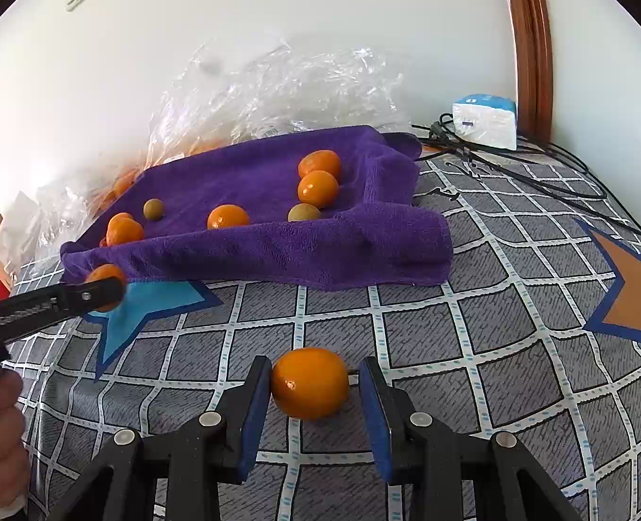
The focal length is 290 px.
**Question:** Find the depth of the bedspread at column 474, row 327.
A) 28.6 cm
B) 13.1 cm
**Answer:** B) 13.1 cm

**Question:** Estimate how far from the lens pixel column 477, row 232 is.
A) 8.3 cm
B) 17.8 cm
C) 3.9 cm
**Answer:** B) 17.8 cm

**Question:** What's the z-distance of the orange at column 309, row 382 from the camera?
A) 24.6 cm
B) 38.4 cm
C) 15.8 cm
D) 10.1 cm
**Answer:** D) 10.1 cm

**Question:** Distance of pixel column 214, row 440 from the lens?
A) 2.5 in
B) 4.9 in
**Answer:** A) 2.5 in

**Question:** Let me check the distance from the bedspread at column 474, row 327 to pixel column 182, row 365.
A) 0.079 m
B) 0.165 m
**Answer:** B) 0.165 m

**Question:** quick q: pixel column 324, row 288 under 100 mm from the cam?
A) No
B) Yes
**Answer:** A) No

